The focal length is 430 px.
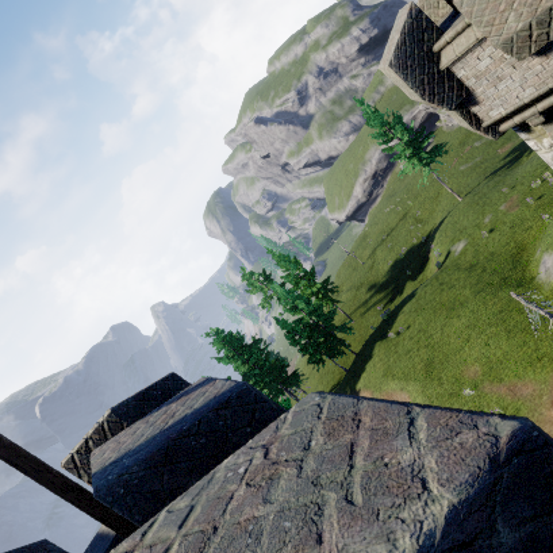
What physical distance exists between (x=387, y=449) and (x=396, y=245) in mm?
55456

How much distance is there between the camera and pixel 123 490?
3070mm

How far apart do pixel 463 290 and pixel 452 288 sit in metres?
1.33

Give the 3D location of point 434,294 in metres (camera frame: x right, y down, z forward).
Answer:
(12.91, 1.35, 36.03)

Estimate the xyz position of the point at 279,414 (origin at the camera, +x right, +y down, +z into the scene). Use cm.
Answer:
(2, 112, 362)

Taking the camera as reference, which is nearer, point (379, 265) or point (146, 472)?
point (146, 472)

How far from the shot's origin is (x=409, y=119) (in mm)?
69873

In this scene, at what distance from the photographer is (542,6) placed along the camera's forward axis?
7.17m

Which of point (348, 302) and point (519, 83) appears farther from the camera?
point (348, 302)

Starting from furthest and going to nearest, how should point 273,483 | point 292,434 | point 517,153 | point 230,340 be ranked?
1. point 517,153
2. point 230,340
3. point 292,434
4. point 273,483

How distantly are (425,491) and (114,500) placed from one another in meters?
2.53

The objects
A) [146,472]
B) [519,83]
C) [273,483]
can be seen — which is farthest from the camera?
[519,83]

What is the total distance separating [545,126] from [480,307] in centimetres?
2238

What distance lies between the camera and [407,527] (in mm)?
1170

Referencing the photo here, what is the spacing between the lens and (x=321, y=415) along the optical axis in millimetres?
2118

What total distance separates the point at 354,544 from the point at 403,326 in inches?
1462

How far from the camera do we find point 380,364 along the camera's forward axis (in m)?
36.2

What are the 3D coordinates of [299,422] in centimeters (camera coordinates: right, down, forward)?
(11, 71, 218)

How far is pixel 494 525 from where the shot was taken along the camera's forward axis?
3.88 feet

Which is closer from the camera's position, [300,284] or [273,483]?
[273,483]

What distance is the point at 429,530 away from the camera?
114 centimetres

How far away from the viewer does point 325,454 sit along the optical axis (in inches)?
68.8

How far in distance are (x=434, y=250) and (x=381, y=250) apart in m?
15.4
